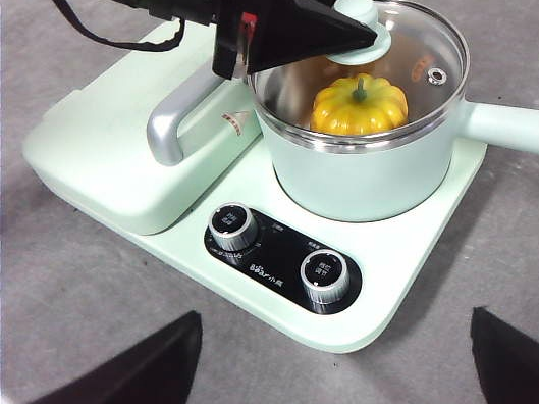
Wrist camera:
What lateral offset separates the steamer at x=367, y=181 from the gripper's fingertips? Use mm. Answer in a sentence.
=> For the fingers to line up with the steamer at x=367, y=181, the hand should shift 22 mm to the right.
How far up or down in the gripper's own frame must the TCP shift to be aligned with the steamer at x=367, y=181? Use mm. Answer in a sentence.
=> The gripper's vertical error to the steamer at x=367, y=181, expressed in its own frame, is 21 mm down.
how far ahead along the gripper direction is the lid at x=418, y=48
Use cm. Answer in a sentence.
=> In the pointing direction, the distance still to close between the jaws and the lid at x=418, y=48 is 26.2 cm.
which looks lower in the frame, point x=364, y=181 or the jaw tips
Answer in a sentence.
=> In the frame, the jaw tips appear lower than point x=364, y=181.
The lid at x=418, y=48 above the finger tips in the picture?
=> Yes.
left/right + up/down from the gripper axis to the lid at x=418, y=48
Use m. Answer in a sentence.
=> In the tool frame, pointing the fingers straight at the lid at x=418, y=48 calls for a shift of 0.062 m to the right and 0.063 m up.
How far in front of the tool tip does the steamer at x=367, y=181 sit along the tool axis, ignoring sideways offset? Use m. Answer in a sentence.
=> Moving straight along its axis, the tool tip reaches the level of the steamer at x=367, y=181 after 0.200 m.
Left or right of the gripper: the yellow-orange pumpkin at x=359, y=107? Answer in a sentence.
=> In this image, the yellow-orange pumpkin at x=359, y=107 sits on the gripper's right.
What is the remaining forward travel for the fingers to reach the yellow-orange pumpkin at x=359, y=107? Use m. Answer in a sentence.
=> In the pointing direction, the distance still to close between the jaws and the yellow-orange pumpkin at x=359, y=107 is 0.259 m.
